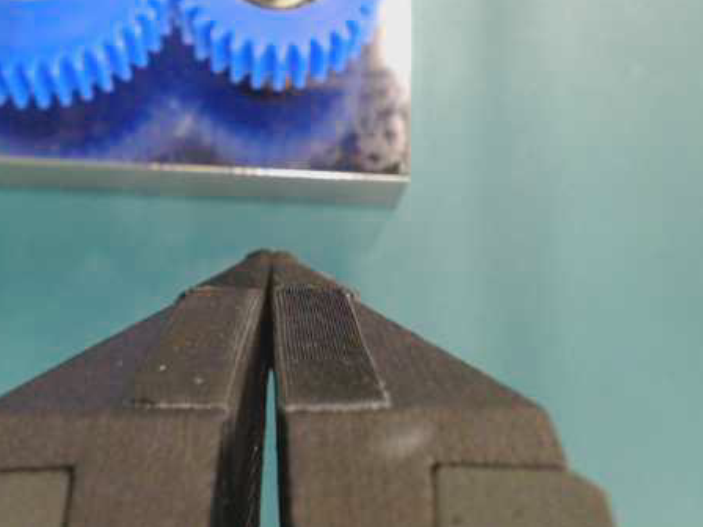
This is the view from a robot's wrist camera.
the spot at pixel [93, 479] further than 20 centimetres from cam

No.

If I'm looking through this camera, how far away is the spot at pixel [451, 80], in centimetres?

33.0 centimetres.

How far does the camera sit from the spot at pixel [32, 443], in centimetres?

10.2 centimetres.

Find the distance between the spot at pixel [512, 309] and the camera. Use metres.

0.310 metres.

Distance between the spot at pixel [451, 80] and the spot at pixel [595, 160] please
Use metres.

0.053 metres.

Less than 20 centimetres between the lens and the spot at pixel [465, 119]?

No.

